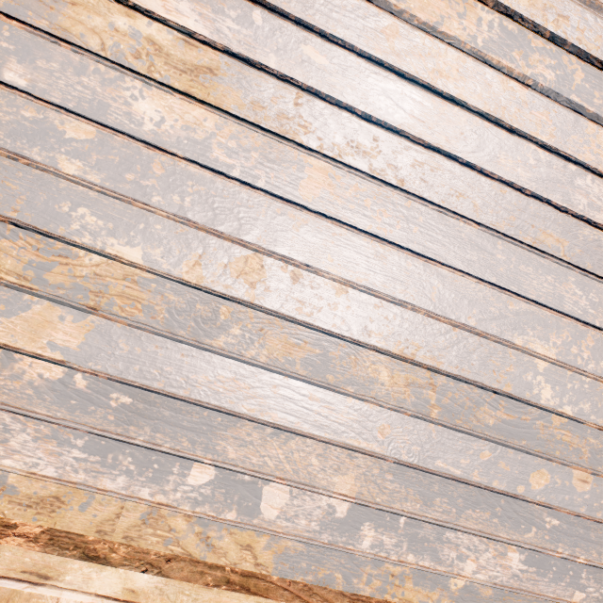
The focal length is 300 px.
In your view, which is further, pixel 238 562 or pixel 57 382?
pixel 238 562

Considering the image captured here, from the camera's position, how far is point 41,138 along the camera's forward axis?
1048 millimetres

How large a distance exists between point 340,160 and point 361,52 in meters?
0.43

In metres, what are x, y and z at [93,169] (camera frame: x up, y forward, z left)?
(0.47, 1.07, 0.74)

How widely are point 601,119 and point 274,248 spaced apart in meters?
1.56

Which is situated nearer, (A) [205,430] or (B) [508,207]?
(A) [205,430]

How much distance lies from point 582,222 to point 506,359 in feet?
2.33

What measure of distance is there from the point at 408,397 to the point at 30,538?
1486mm

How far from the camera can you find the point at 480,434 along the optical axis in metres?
1.33

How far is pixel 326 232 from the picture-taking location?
1.21 m

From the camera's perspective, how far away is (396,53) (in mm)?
1192

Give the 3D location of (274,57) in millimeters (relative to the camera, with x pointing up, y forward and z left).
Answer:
(914, 1131, 101)

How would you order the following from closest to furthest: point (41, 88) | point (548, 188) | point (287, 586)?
point (41, 88)
point (287, 586)
point (548, 188)

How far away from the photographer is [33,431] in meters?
1.10

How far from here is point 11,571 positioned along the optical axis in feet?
3.34

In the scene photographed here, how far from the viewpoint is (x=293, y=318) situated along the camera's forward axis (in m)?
1.19

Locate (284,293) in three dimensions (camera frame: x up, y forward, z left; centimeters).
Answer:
(3, 119, 7)

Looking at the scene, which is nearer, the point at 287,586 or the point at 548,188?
the point at 287,586

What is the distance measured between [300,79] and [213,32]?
0.35 metres

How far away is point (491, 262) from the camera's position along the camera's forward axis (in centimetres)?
130

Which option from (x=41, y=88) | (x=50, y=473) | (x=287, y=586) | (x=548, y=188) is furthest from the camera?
(x=548, y=188)

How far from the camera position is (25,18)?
39.9 inches

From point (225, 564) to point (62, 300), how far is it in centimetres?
121
